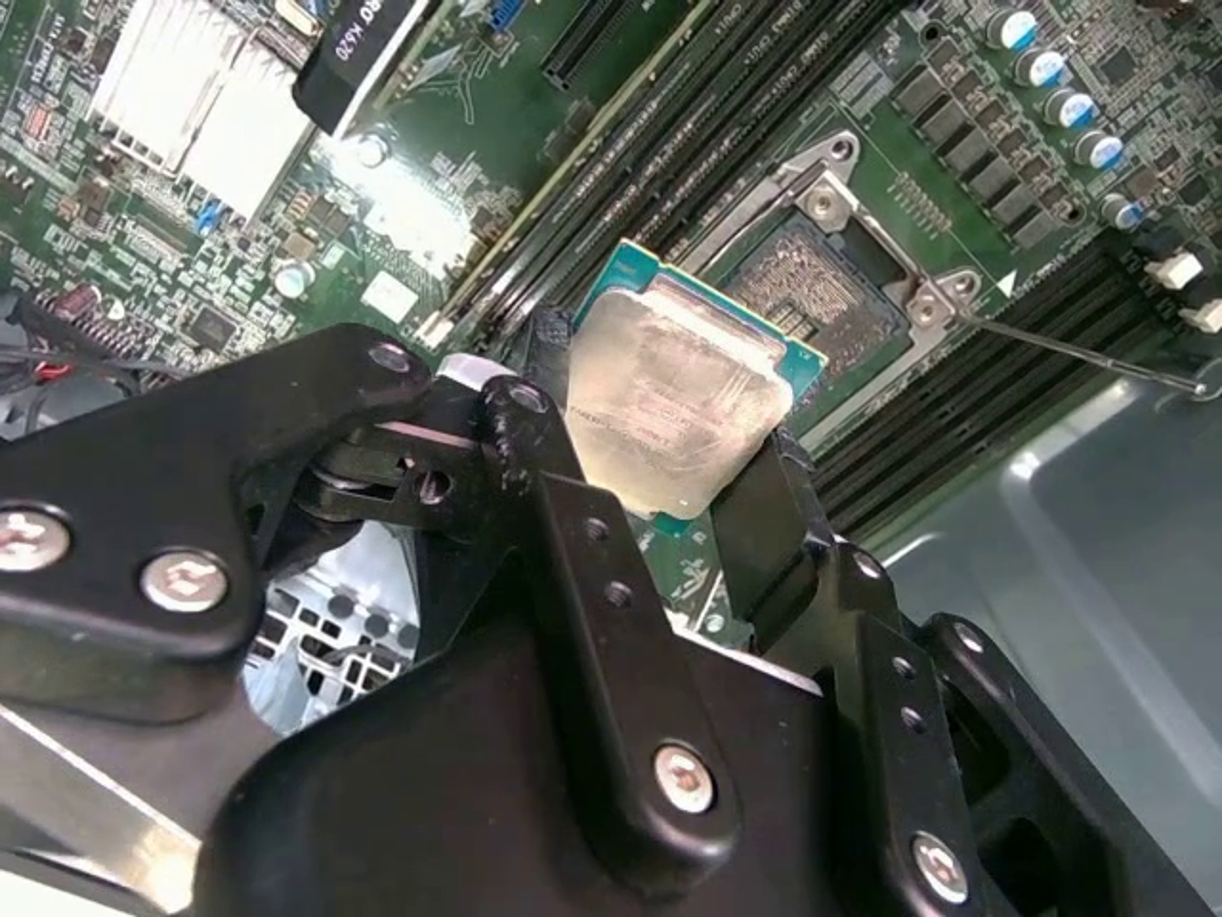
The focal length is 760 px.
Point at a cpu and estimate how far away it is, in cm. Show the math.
Position in the image: (673, 398)
Opposite edges: (571, 339), (756, 450)
Size in the image = √((756 - 571)² + (450 - 339)²) = 216 px
Physical size ≈ 4.2 cm
Distance = focal length · physical size / size in the image = 760 · 4.2 / 216 = 14.8 cm
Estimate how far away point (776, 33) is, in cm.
18.2
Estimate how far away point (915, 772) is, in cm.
7.7
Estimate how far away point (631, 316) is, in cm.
13.4
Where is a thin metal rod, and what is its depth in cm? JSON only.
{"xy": [1068, 350], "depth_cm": 22.5}
